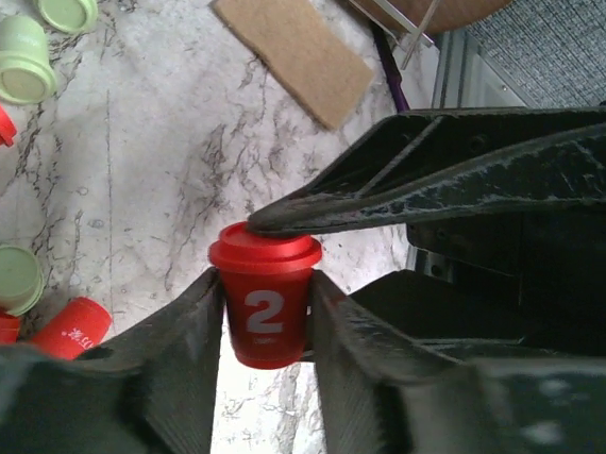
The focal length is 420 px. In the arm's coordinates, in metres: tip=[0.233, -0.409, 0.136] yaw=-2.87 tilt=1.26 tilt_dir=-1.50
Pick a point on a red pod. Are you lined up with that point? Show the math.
Red pod: pixel (265, 272)
Going straight down, the gripper lands at: (253, 276)
Gap right in the image ≈ -0.011 m (measured parallel to the ground, though from here the point appears right of the landing spot)
Gap up in the image ≈ -0.004 m
Image right, in the arm's axes = (cos(yaw), sin(yaw)) = (cos(-2.87), sin(-2.87)) = (-0.963, -0.268)
Image up, in the arm's axes = (-sin(yaw), cos(yaw)) = (0.268, -0.963)
Move = gap right × image right + gap up × image up = -0.011 × (-0.963, -0.268) + (-0.004) × (0.268, -0.963) = (0.010, 0.007) m
Target = tip + move = (0.233, -0.409) + (0.010, 0.007) = (0.243, -0.402) m
Distance to move = √(0.010² + 0.007²) = 0.012 m
Lined up (within 0.02 m)? 0.012 < 0.02, so yes
